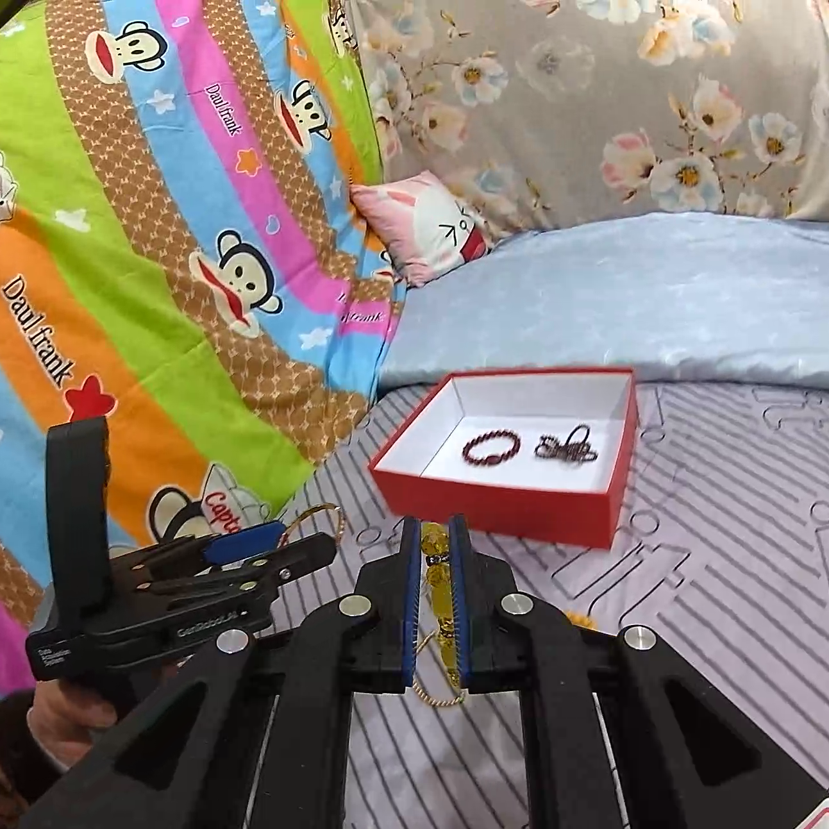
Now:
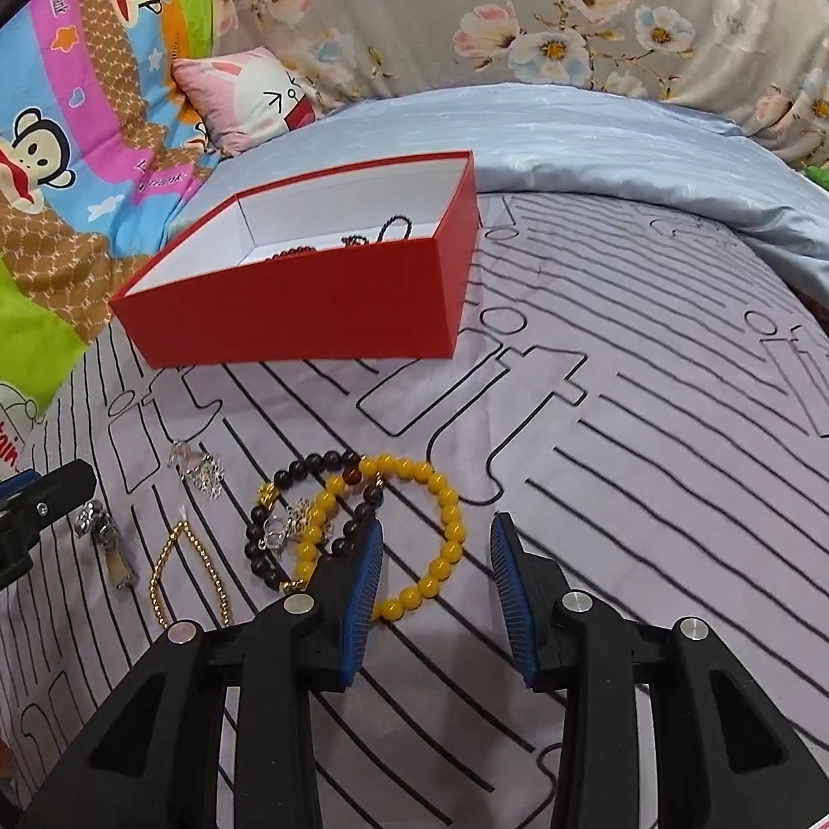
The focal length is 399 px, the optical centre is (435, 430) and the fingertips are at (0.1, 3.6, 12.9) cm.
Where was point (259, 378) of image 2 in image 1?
[485, 545]
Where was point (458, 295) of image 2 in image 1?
[618, 505]
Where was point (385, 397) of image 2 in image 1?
[568, 573]
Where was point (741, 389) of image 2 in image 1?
[786, 574]
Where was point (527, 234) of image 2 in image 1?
[670, 438]
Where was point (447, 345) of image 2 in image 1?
[608, 544]
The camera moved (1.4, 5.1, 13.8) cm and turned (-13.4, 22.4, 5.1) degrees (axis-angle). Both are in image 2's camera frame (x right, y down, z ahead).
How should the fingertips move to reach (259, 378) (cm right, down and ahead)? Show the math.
Same point in image 1: (485, 545)
Lens distortion: too large to triangulate
Depth by eye: about 20.8 cm
Right of the camera: about -9.9 cm
Down from the camera: about -2.9 cm
Offset = (right, down, depth) - fingertips = (-9.9, -2.9, 20.8) - (0.1, 3.6, 12.9) = (-10.0, -6.5, 7.9) cm
Between the fingers? no
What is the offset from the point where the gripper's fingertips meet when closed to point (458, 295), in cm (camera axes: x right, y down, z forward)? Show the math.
Same point in image 1: (618, 505)
Lens distortion: too large to triangulate
Depth by eye: about 20.1 cm
Right of the camera: about 1.2 cm
Down from the camera: about -7.1 cm
Offset = (right, down, depth) - fingertips = (1.2, -7.1, 20.1) - (0.1, 3.6, 12.9) = (1.1, -10.7, 7.2) cm
Between the fingers? no
